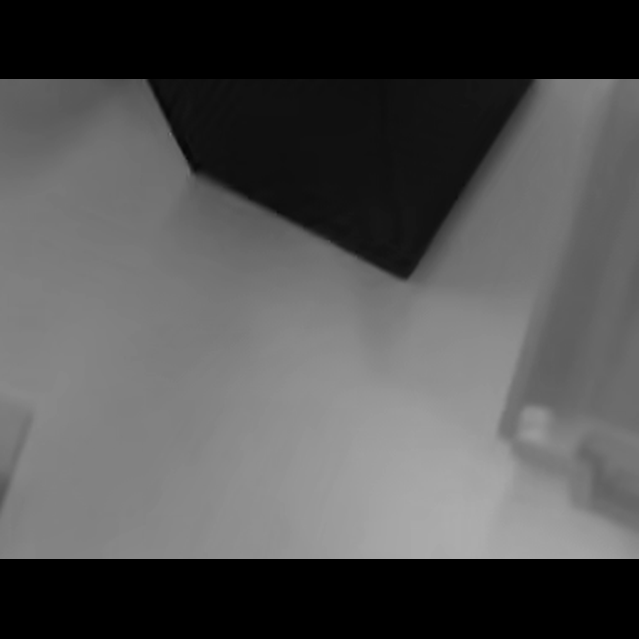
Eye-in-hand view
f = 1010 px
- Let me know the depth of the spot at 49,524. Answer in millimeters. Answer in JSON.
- {"answer_mm": 257}
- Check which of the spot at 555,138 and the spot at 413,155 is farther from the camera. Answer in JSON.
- {"answer": "spot at 555,138"}
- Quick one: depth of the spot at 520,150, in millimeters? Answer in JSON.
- {"answer_mm": 280}
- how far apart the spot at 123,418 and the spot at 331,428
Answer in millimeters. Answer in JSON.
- {"answer_mm": 55}
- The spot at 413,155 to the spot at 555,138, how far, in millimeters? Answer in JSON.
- {"answer_mm": 73}
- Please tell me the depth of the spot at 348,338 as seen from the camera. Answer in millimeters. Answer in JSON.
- {"answer_mm": 266}
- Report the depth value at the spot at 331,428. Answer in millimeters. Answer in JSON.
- {"answer_mm": 258}
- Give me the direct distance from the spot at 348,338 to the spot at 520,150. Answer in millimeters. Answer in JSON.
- {"answer_mm": 71}
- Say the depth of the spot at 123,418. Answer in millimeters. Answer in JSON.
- {"answer_mm": 265}
